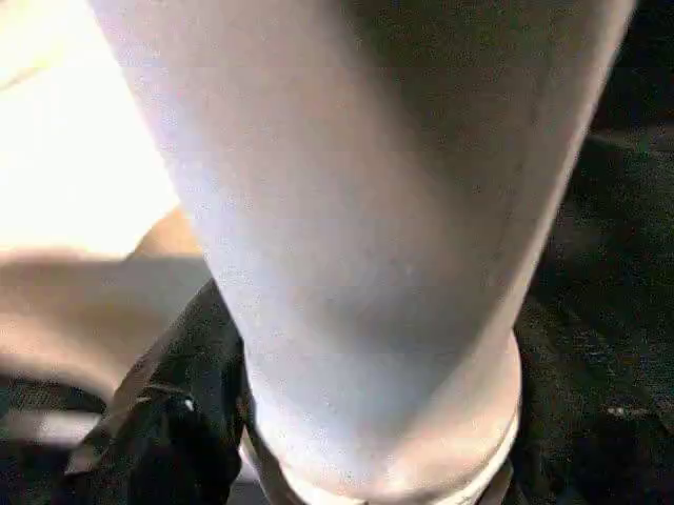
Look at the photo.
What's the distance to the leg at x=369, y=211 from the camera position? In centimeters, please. It's about 4.6 cm away.
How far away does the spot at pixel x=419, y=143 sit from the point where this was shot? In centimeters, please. Looks like 4.1 cm.
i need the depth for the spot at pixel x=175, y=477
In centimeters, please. Maybe 6.4 cm.
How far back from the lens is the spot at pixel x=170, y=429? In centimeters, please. I'd estimate 6.4 cm.
